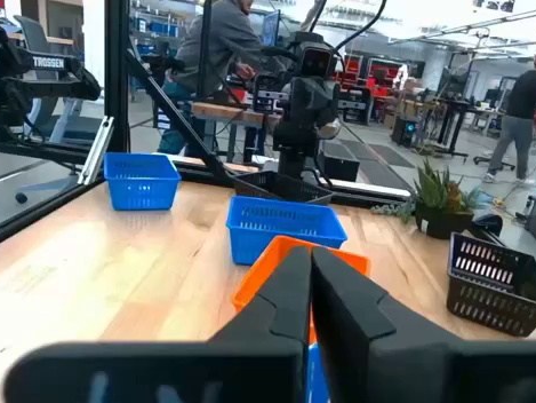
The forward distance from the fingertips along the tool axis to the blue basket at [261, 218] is four hundred six millimetres.
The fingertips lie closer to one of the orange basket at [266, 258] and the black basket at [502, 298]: the orange basket.
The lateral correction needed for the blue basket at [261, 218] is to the left.
